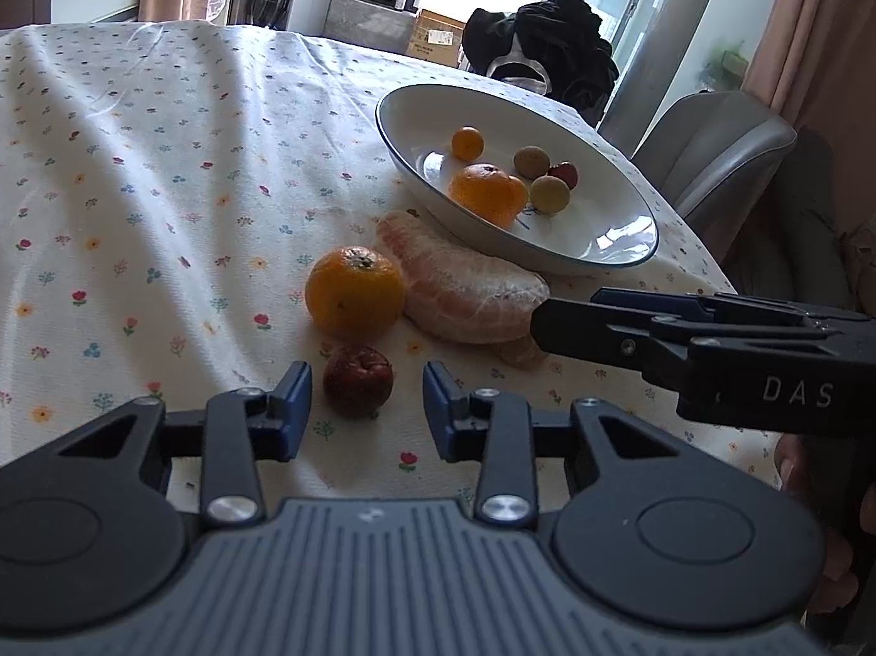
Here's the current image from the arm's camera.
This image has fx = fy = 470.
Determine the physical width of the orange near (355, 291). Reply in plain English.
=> I'd put it at 0.039 m.
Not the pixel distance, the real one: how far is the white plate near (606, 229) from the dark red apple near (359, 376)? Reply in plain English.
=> That's roughly 0.233 m.
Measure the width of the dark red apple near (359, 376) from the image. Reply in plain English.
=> Around 0.025 m across.
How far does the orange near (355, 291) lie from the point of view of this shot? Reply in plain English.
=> 0.176 m, roughly.
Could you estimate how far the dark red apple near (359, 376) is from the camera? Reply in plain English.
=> 0.161 m.
